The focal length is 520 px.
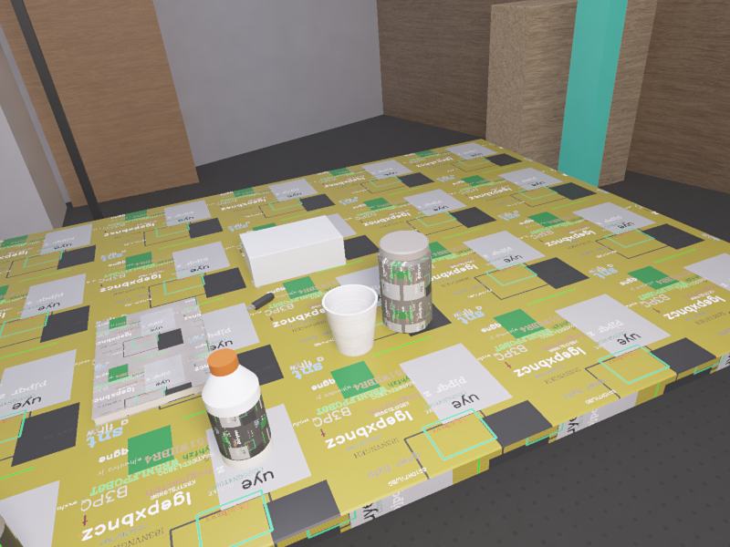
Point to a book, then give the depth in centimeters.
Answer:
(149, 360), 73.8 centimeters

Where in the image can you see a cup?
(351, 326)

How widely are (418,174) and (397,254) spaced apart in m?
0.685

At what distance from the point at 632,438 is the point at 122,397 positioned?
4.657 feet

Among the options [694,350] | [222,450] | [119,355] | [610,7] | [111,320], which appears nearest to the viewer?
[222,450]

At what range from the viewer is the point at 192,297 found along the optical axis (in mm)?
876

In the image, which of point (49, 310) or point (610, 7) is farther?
point (610, 7)

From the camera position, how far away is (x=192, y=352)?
0.746m

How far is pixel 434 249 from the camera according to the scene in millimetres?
983

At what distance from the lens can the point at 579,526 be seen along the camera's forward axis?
1.294 metres

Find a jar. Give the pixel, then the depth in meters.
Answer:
(405, 281), 0.713 meters

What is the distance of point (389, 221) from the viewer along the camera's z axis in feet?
3.620

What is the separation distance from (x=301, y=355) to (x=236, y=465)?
7.88 inches

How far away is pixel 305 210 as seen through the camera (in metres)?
1.193

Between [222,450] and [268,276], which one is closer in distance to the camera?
[222,450]

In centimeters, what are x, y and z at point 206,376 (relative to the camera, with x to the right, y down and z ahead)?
(-21.4, 13.9, 69.9)

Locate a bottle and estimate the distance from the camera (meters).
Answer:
[236, 411], 0.535 meters

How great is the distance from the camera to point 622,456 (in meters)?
1.461

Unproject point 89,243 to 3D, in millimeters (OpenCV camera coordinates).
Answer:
(-600, -65, 1126)

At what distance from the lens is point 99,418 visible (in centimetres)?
65.2

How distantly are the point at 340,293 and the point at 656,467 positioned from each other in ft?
3.904
